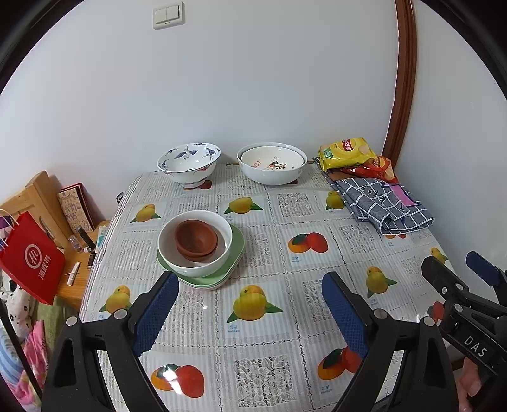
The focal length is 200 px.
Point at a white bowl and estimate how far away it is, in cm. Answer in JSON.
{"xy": [182, 267], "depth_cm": 26.0}
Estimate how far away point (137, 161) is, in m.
0.57
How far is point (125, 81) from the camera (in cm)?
38.4
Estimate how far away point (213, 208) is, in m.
0.45
